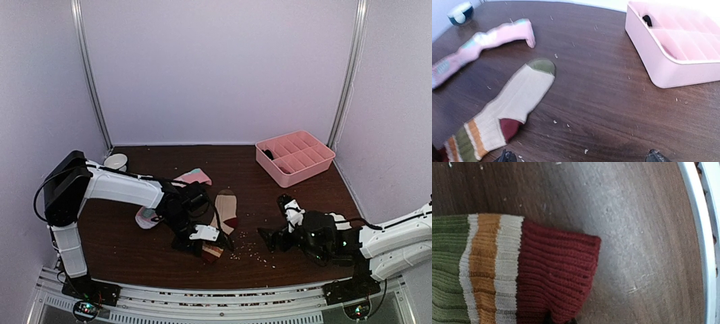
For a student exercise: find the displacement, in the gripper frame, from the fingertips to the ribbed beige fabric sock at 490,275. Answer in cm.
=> 3.7 centimetres left, 2.7 centimetres up and 0.6 centimetres forward
